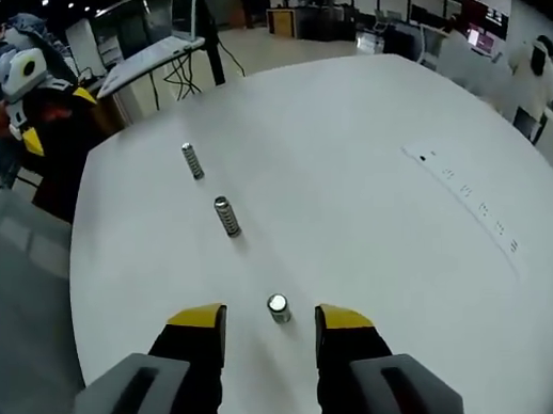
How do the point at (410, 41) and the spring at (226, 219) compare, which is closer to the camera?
spring at (226, 219)
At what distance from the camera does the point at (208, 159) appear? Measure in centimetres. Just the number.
34.0
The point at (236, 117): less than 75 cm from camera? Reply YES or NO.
YES.
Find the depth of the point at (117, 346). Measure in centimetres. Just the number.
17.1
